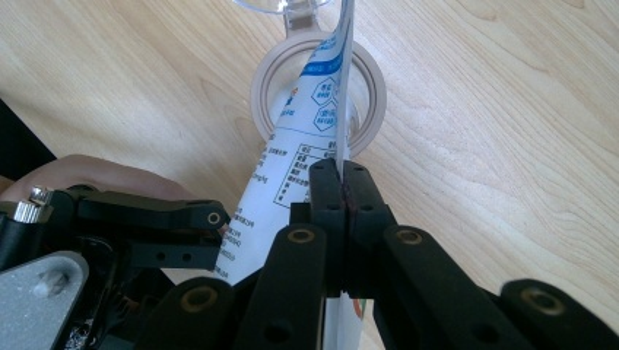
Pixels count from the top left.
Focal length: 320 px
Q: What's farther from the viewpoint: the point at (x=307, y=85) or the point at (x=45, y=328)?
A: point at (x=307, y=85)
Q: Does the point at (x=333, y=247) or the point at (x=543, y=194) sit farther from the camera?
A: point at (x=543, y=194)
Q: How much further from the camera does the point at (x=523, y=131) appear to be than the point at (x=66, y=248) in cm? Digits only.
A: 18.0
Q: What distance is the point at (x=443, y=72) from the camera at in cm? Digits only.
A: 27.5
